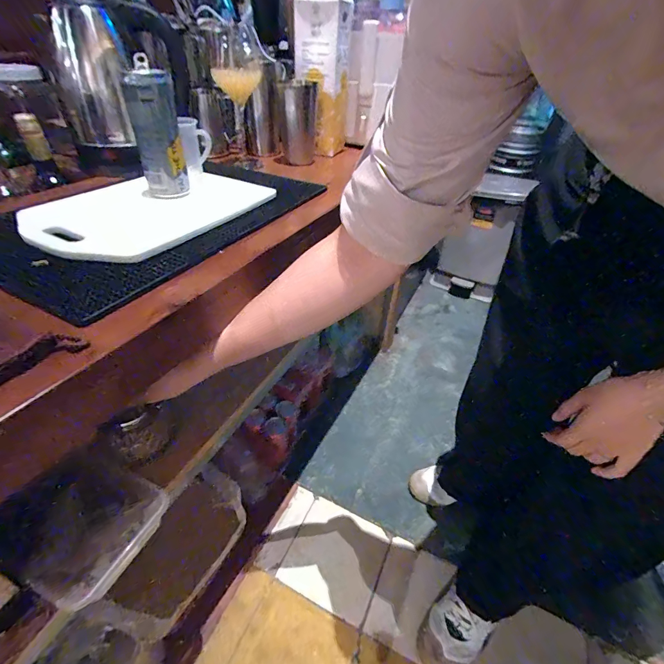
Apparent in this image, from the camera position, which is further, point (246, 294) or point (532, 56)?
point (246, 294)

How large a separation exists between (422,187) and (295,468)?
81.5 centimetres

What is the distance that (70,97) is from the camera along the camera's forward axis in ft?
2.13

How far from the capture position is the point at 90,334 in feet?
0.96

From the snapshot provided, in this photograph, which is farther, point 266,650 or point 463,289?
point 463,289

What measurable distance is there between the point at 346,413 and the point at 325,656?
550 millimetres

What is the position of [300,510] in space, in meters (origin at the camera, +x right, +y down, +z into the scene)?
(-0.076, 0.429, 0.857)

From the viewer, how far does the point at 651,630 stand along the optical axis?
2.277 ft

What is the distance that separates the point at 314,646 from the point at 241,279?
2.320ft

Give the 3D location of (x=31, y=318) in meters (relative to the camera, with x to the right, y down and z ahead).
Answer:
(-0.267, -0.012, 0.316)

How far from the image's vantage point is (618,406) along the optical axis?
1.331 feet

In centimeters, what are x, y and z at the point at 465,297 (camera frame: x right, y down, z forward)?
(57.3, -15.0, 152.6)

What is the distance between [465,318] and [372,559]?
991 millimetres

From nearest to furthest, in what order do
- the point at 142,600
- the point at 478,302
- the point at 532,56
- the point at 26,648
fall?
1. the point at 532,56
2. the point at 26,648
3. the point at 142,600
4. the point at 478,302

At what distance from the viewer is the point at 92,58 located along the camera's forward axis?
1.967 feet

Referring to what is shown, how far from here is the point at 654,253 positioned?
0.38m

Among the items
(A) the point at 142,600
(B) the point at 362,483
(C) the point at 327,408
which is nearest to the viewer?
(A) the point at 142,600

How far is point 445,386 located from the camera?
46.19 inches

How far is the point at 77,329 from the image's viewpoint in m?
0.30

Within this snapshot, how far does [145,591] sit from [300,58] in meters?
0.94

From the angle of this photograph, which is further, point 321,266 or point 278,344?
point 278,344

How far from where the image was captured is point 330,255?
369 millimetres

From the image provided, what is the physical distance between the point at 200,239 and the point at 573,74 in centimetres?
37.6
